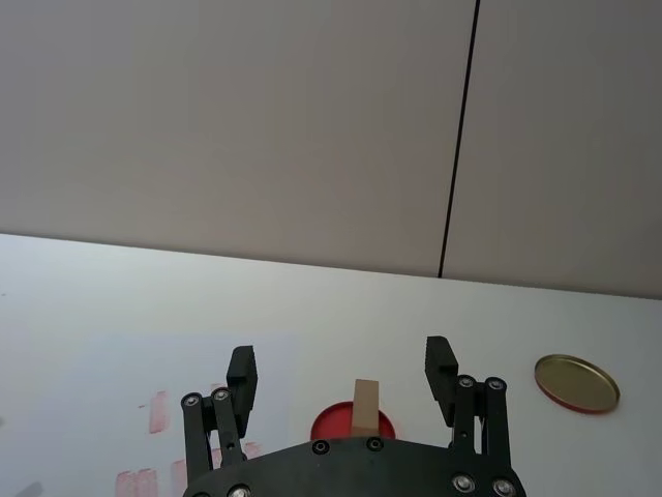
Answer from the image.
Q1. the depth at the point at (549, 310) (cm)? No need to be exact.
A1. about 46 cm

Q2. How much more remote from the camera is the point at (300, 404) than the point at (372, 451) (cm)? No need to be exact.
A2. about 23 cm

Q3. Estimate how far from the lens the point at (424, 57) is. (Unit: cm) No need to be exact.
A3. about 41 cm

